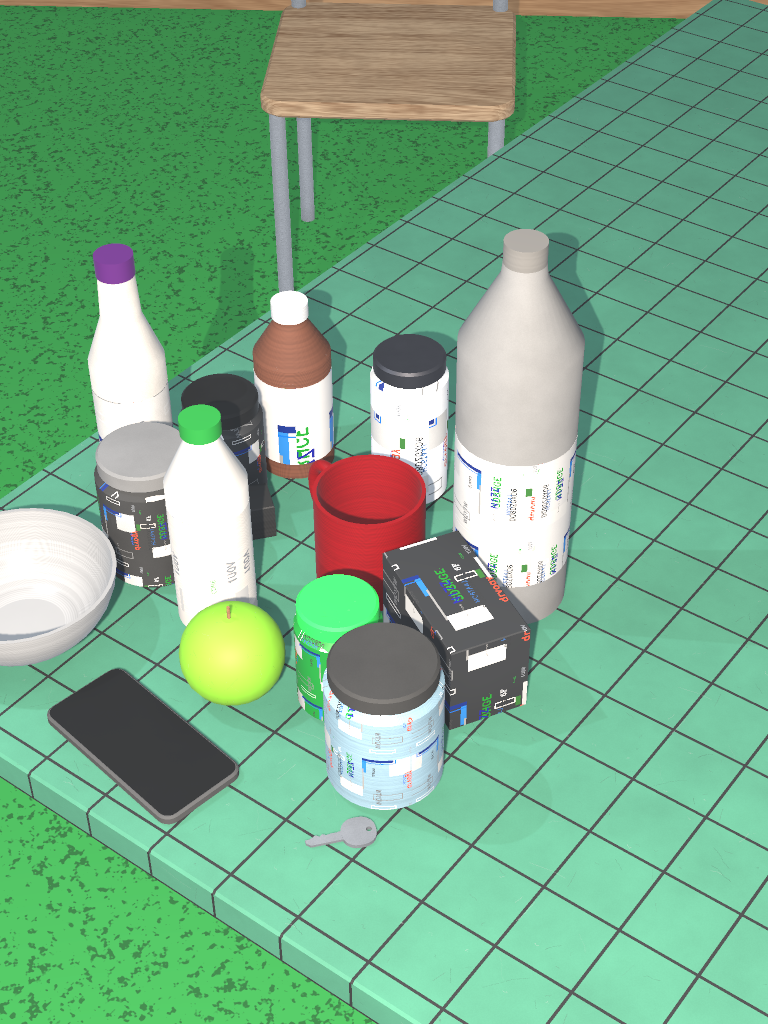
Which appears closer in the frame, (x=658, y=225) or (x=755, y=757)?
(x=755, y=757)

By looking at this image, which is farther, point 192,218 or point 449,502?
point 192,218

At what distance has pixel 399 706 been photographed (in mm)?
1080

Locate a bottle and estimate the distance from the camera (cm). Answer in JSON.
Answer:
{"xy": [208, 517], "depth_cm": 120.0}

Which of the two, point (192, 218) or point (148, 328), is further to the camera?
point (192, 218)

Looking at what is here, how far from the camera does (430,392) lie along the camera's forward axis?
1313mm

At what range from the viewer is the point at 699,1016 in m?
1.022

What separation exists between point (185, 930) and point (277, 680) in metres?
1.036

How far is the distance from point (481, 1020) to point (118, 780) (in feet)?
0.998

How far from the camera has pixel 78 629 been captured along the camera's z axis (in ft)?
3.982

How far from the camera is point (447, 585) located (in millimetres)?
1204

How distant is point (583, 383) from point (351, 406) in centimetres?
21.1

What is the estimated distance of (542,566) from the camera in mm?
1249

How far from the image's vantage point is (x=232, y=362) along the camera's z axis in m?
1.549

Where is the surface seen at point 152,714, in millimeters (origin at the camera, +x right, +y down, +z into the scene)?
(-165, 144, 1204)

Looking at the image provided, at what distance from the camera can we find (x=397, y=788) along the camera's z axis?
112.6 centimetres

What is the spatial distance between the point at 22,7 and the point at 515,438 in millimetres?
3512

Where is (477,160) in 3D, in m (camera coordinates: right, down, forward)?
(0.203, -0.764, 3.666)
